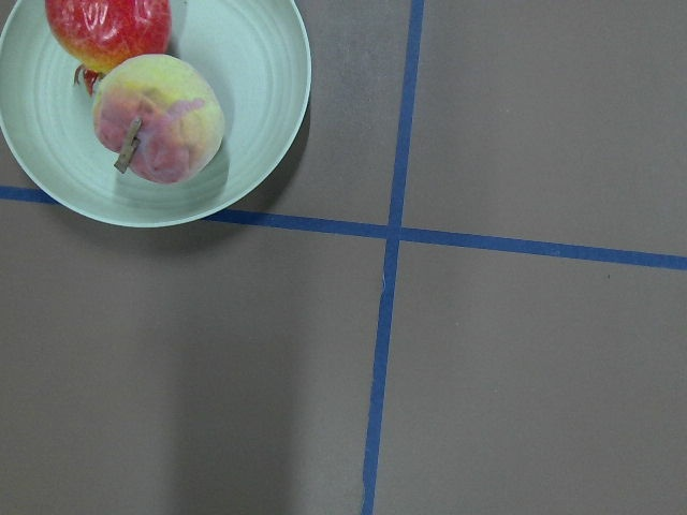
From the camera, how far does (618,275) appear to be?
388 mm

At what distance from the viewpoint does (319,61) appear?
397 mm

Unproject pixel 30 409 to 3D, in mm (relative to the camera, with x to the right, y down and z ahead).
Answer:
(-235, 115, 370)

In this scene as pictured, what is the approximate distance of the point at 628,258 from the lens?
15.33 inches

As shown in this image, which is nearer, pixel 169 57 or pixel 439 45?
pixel 169 57

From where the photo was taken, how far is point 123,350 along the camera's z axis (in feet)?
1.230

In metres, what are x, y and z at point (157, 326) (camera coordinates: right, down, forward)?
(-0.142, 0.054, 0.377)

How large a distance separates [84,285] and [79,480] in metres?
0.144

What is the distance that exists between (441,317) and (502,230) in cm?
8.4

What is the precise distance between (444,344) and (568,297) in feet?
0.340

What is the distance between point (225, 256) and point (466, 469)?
24.4 centimetres

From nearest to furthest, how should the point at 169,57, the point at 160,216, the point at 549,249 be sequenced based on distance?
1. the point at 169,57
2. the point at 160,216
3. the point at 549,249

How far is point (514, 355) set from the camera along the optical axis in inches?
15.00

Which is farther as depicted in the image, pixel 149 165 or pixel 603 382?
pixel 603 382

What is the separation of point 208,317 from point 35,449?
16.0cm

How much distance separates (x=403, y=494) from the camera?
37.1 cm

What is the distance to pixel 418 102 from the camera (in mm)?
396

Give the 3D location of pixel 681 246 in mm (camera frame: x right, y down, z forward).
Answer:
(267, -7, 391)

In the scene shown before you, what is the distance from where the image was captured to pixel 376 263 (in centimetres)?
38.5

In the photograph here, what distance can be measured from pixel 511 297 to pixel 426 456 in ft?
0.451

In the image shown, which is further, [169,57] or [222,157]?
[222,157]

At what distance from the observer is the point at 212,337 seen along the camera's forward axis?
0.377 m

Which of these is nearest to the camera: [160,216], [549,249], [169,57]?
[169,57]
